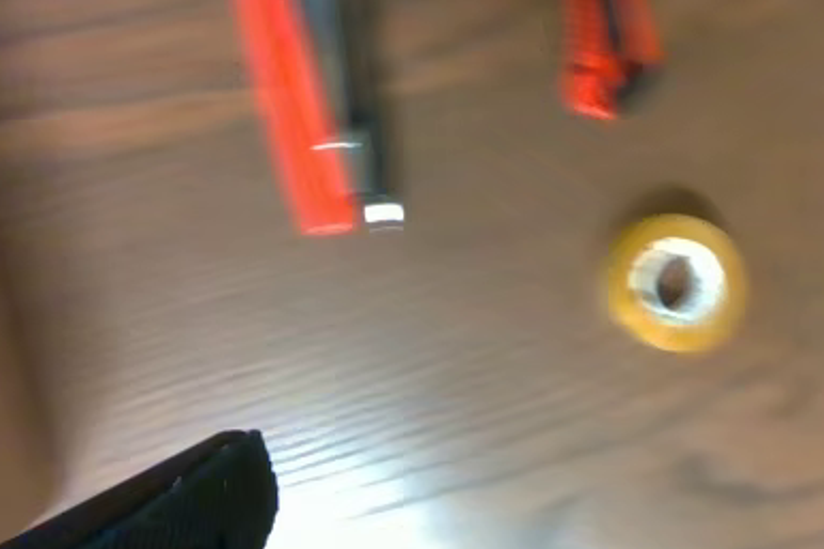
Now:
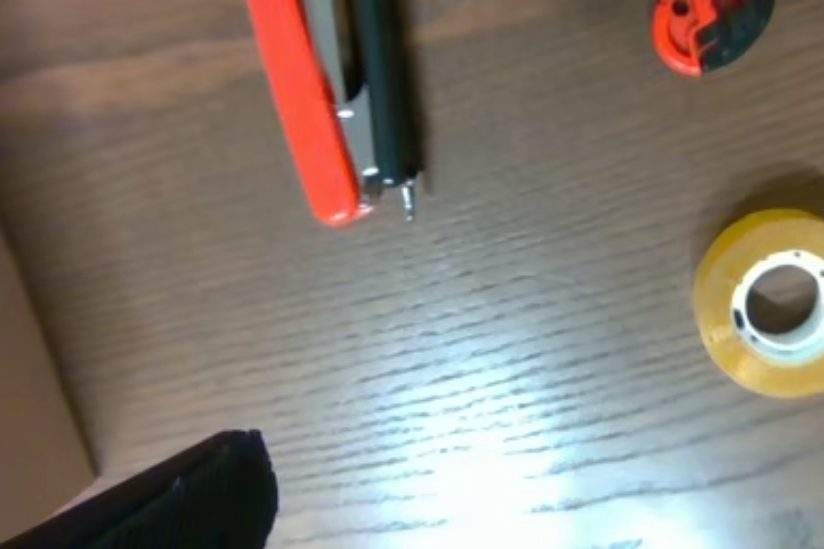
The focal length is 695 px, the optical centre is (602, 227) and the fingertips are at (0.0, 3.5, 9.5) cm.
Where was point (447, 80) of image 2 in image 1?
[408, 122]
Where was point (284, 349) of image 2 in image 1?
[264, 355]
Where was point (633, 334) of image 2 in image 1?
[561, 320]
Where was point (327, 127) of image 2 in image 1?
[326, 156]
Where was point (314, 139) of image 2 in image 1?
[311, 167]
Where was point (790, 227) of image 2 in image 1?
[678, 224]
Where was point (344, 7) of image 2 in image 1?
[347, 66]
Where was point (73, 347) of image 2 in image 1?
[51, 368]
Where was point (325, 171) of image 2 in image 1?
[320, 191]
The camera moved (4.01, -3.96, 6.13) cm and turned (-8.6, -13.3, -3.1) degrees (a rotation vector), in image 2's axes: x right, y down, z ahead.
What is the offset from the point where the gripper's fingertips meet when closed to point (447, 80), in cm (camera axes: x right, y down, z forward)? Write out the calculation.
Match in image 1: (408, 122)
Lens distortion: small
Without the rotation = (408, 122) rotated by (8.6, 13.3, 3.1) degrees = (579, 11)
Shift in x = 579 − 447 = 132 px
Pixels from centre = 579 − 602 = -23 px
Depth = (focal length × move right − pixels from centre × move ahead) / shift = (695 × 4.01 − (-23) × 6.13) / 132 = (2786.95 − (-140.99)) / 132 = 2927.94 / 132 = 22.2 cm
Right of the camera = (x − centre x) × depth / focal length = (447 − 602) × 22.2 / 695 = -5.0 cm
Down from the camera = (y − centre y) × depth / focal length = (80 − 227) × 22.2 / 695 = -4.7 cm
From the fingertips = (right, down, depth) − fingertips = (-5.0, -4.7, 22.2) − (0.0, 3.5, 9.5) = (-5.0, -8.2, 12.7) cm
Would the fingertips close on that exact spot? no
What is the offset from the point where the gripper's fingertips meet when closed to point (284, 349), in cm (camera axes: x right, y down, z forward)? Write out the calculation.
Match in image 1: (264, 355)
Lens distortion: small
Without the rotation = (264, 355) rotated by (8.6, 13.3, 3.1) degrees = (446, 231)
Shift in x = 446 − 284 = 162 px
Pixels from centre = 446 − 602 = -156 px
Depth = (focal length × move right − pixels from centre × move ahead) / shift = (695 × 4.01 − (-156) × 6.13) / 162 = (2786.95 − (-956.28)) / 162 = 3743.23 / 162 = 23.1 cm
Right of the camera = (x − centre x) × depth / focal length = (284 − 602) × 23.1 / 695 = -10.6 cm
Down from the camera = (y − centre y) × depth / focal length = (349 − 227) × 23.1 / 695 = 4.1 cm
From the fingertips = (right, down, depth) − fingertips = (-10.6, 4.1, 23.1) − (0.0, 3.5, 9.5) = (-10.6, 0.6, 13.6) cm
Would the fingertips close on that exact spot? no
